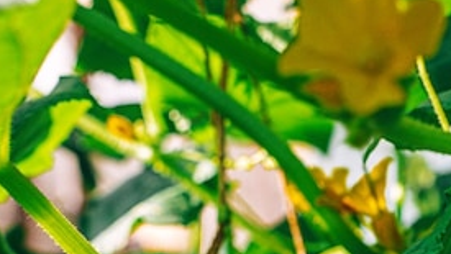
Operator: Work out how far the yellow cucumber blossom near [359, 202] is from the camera's viewpoint. Use centimetres. Digits only.
Robot: 61.4
Operator: How long is the yellow cucumber blossom near [359, 202] in centimetres? Digits only.
Robot: 4.4
